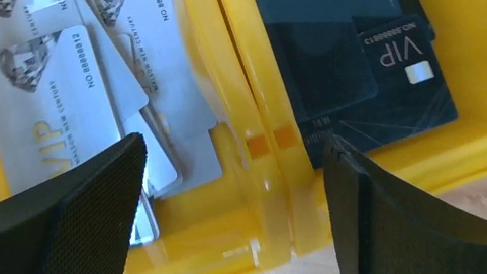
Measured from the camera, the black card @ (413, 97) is 0.206 meters away.
